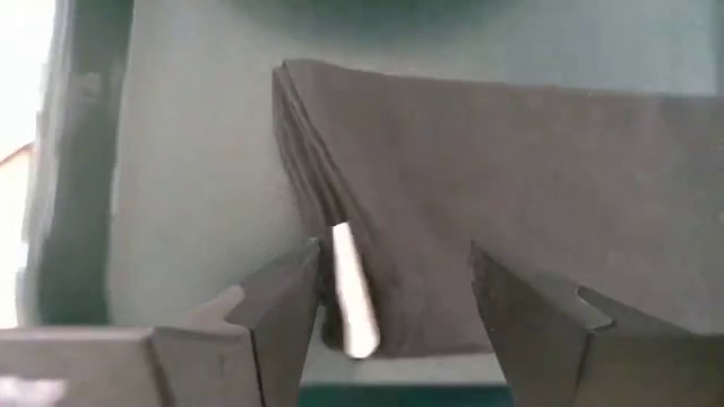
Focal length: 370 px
(1) If the gripper moves 0.03 m in the direction it points, is it still short of the cloth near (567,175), or not? Return JSON.
Solution: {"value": true}
(2) what correction lines the end effector up with the cloth? horizontal and vertical
Use m. Return JSON. Count right and up as positive.
Solution: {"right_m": 0.08, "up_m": 0.01}
